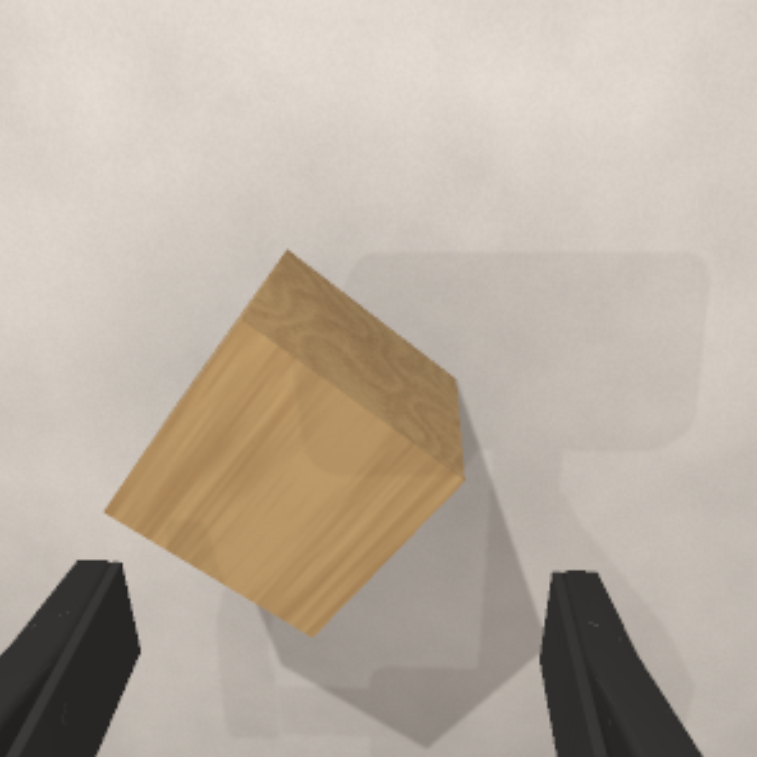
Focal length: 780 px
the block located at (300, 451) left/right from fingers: 9 mm left
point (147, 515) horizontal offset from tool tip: 39 mm left
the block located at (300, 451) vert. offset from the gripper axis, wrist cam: 10 mm up
